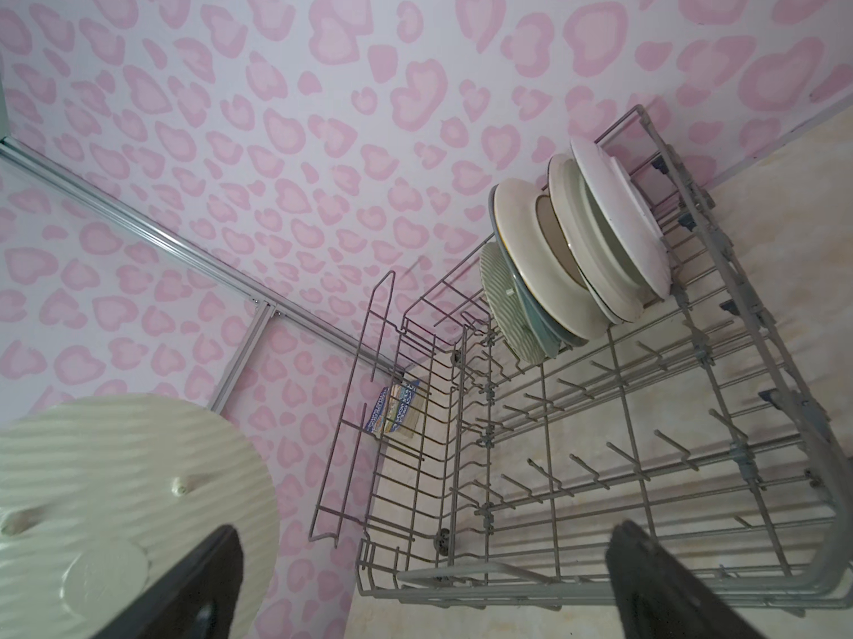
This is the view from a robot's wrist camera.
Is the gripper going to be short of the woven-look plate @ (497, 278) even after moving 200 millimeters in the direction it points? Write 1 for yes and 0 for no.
1

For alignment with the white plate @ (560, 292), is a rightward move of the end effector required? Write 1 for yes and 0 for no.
1

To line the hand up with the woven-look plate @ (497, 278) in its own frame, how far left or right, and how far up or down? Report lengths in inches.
It's 4.0 inches to the right and 2.8 inches down in the gripper's frame.

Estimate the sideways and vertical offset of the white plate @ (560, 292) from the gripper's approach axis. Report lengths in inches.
To center the white plate @ (560, 292) on the tool axis, the gripper moves 6.1 inches to the right and 2.4 inches down.

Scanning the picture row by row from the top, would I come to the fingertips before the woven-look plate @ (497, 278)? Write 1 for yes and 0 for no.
0.

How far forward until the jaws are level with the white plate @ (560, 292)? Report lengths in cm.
31.6 centimeters ahead.

